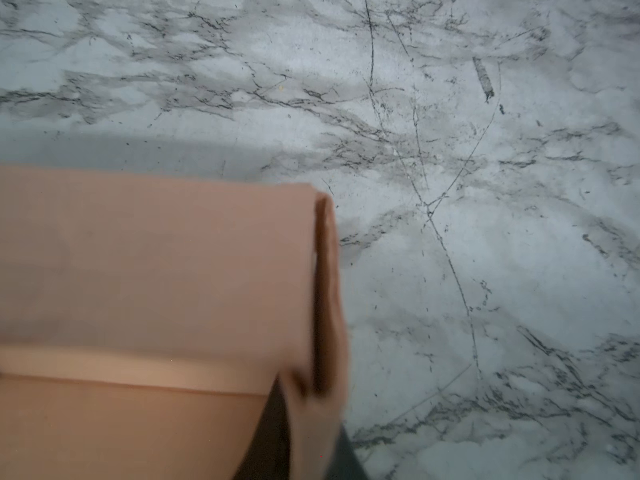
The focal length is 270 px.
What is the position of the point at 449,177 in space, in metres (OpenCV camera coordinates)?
(0.088, -0.041, 0.191)

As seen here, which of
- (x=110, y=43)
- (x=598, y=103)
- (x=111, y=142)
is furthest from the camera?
(x=598, y=103)

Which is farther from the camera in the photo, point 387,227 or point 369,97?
point 369,97

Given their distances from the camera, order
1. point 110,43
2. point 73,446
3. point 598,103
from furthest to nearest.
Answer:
point 598,103 → point 110,43 → point 73,446

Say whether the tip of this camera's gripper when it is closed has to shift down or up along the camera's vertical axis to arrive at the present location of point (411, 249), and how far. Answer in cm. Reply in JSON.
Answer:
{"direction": "up", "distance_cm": 4.2}

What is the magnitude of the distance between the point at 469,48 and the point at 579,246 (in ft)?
0.563

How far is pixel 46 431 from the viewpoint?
0.110 metres

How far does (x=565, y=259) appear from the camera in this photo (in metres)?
0.186

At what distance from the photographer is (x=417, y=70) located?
219mm

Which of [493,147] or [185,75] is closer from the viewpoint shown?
[185,75]

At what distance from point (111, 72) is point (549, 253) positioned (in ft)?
1.031

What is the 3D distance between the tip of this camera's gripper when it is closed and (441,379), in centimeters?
9.2

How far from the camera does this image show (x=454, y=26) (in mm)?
243

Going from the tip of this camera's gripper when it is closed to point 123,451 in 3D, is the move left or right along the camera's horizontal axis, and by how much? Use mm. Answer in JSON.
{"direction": "left", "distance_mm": 76}

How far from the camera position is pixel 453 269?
170mm

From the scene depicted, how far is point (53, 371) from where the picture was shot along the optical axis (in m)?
0.113

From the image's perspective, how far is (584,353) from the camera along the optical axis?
169mm

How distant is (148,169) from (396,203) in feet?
0.513

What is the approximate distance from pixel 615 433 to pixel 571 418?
2.4cm

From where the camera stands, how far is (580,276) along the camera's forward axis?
0.184 m

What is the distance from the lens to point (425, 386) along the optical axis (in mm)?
147

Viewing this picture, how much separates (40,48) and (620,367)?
41.2cm

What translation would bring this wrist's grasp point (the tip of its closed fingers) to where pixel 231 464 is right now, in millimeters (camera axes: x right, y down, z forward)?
(-31, 44, 22)

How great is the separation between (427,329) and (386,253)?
4.5 centimetres

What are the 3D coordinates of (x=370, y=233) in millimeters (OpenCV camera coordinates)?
(30, -4, 168)

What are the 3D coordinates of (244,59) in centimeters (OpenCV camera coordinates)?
(-5.7, -12.7, 19.4)

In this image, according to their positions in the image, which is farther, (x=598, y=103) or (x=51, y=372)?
(x=598, y=103)
